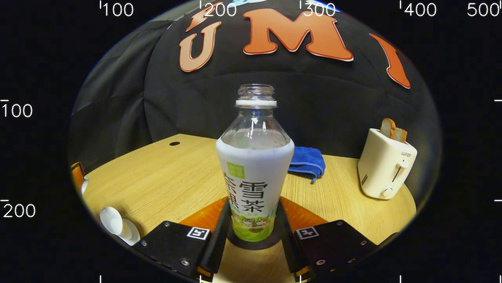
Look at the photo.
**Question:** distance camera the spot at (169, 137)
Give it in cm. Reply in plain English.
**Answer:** Depth: 69.3 centimeters.

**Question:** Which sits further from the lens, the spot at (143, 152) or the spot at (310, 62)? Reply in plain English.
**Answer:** the spot at (143, 152)

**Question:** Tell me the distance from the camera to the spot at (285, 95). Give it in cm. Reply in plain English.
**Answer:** Roughly 34.7 centimeters from the viewpoint.

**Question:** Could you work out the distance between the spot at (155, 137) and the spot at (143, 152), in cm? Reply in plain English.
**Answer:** Close to 34.8 centimeters.

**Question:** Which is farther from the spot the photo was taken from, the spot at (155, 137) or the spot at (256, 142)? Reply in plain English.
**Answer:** The spot at (155, 137) is the more distant one.

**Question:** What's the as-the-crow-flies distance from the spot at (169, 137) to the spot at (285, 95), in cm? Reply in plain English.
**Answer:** 73.7 centimeters

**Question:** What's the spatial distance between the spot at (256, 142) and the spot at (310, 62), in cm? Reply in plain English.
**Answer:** ~36.3 centimeters

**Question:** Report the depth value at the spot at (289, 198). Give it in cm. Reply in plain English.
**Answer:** Estimated at 23.1 centimeters.

